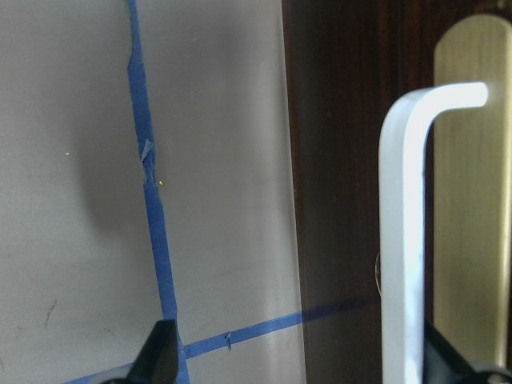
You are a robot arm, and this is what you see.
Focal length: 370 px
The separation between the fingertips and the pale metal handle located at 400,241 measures 0.065m.
